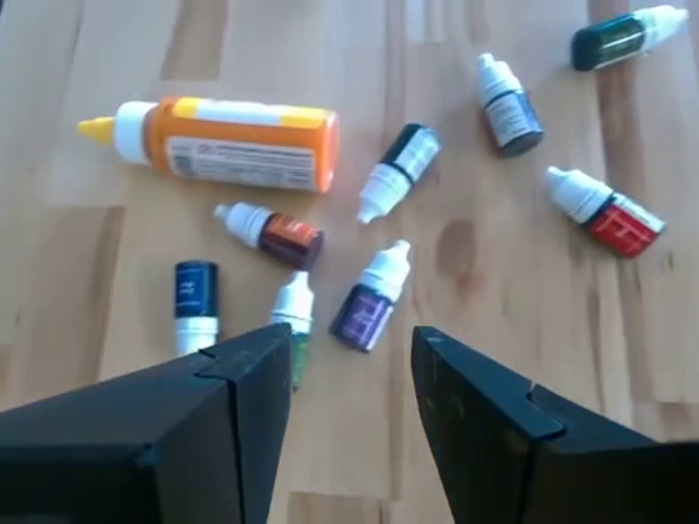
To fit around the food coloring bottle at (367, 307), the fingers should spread 0.6 inches.
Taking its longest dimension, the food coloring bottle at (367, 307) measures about 2.0 inches.
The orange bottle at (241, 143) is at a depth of 7.6 inches.
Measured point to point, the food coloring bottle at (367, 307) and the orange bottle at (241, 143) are 3.3 inches apart.
